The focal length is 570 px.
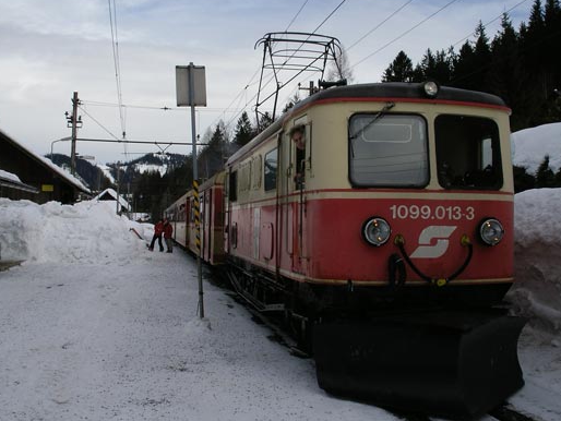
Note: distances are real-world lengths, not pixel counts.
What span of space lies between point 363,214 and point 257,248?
3410 mm

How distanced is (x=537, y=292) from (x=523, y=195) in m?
2.28

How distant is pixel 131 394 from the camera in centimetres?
563

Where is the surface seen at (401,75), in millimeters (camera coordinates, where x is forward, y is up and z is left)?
(49621, 11643, -10434)

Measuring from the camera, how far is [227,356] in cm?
731

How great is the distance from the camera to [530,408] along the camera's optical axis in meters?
5.35

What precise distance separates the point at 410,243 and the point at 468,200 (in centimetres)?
82

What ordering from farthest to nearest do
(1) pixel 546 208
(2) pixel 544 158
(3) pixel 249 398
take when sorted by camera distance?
(2) pixel 544 158
(1) pixel 546 208
(3) pixel 249 398

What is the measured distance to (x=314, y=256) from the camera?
5.91 meters

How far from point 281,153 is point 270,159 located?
72cm

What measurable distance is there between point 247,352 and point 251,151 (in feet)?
11.9

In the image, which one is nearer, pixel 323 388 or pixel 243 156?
pixel 323 388

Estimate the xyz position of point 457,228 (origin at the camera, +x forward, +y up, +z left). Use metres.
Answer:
(6.04, -0.19, -1.89)

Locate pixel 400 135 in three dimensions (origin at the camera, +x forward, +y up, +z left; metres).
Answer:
(6.13, 0.80, -1.28)

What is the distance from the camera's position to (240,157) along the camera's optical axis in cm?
1077

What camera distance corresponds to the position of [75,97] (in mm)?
33368

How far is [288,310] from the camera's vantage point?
7.47 meters

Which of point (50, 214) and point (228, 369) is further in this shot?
point (50, 214)

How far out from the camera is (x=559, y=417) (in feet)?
16.6

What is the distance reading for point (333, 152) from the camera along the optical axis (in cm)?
592

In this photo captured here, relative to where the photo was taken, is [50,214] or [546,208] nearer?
[546,208]

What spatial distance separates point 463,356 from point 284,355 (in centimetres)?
298

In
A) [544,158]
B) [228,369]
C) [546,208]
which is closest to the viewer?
[228,369]
